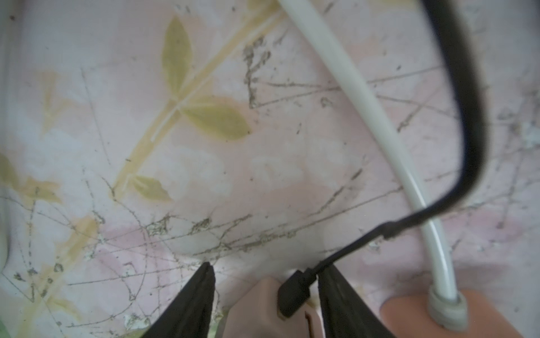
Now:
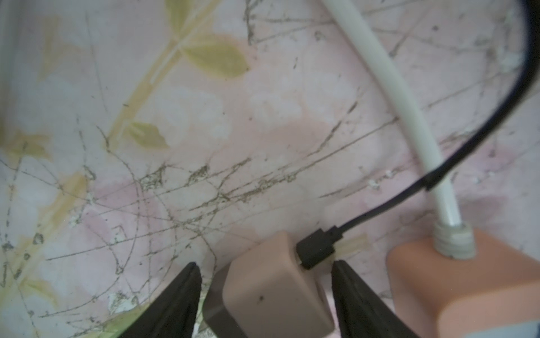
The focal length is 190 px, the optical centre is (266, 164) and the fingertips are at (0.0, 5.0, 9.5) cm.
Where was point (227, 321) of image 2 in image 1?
out of view
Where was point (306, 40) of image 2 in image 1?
[311, 106]
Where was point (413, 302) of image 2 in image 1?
out of view
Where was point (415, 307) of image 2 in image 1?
out of view
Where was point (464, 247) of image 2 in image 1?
[456, 321]
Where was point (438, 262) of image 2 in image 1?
[428, 324]
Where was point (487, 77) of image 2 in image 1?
[507, 151]
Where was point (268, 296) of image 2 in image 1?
out of view
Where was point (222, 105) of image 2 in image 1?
[223, 165]
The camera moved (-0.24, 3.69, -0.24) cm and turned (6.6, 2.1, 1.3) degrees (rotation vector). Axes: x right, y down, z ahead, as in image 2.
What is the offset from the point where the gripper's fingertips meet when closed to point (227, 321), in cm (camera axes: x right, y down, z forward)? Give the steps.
Same point in image 1: out of view, so can't triangulate
Depth by eye ≈ 8.1 cm
Right of the camera ≈ -1.7 cm
Down from the camera ≈ 6.2 cm
Offset = (right, down, depth) - fingertips = (-1.7, 6.2, 8.1) - (0.0, 5.0, 9.5) = (-1.7, 1.2, -1.4) cm
Between the fingers? yes
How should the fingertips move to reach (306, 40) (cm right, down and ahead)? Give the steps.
Same point in image 1: (311, 106)
Lens distortion: small
Without the rotation = (311, 106) rotated by (-6.6, -2.1, -1.3) degrees = (302, 129)
Shift in y = 129 - 40 = 89 px
Pixels from centre = 129 - 164 = -35 px
Depth = (focal length × move down - pixels from centre × move ahead) / shift = (190 × 3.69 - (-35) × (-0.24)) / 89 = (701.1 - 8.4) / 89 = 692.7 / 89 = 7.8 cm
Right of the camera ≈ 1.6 cm
Down from the camera ≈ -4.8 cm
Offset = (right, down, depth) - fingertips = (1.6, -4.8, 7.8) - (0.0, 5.0, 9.5) = (1.6, -9.8, -1.7) cm
Between the fingers? no
